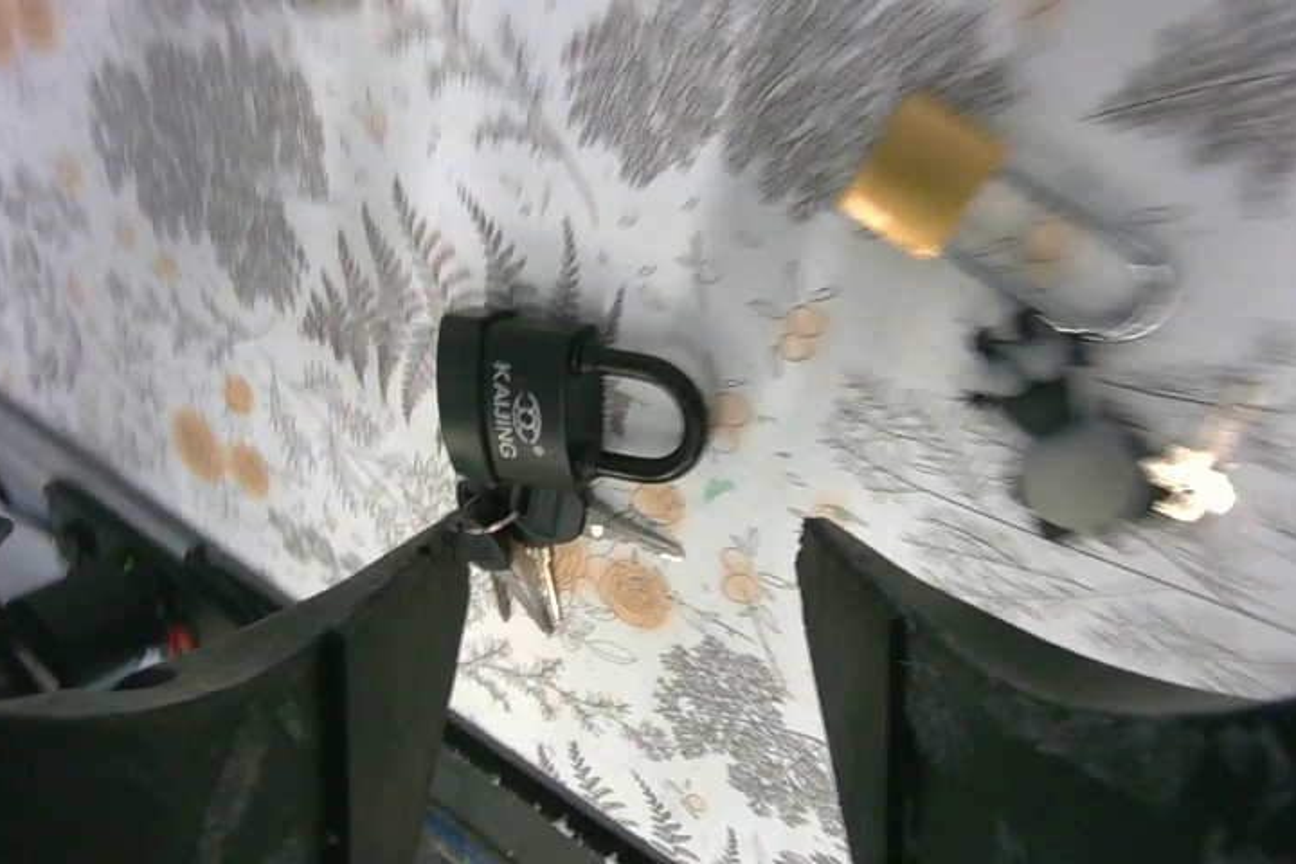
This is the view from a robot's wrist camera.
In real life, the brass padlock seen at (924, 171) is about 7.6 cm long.
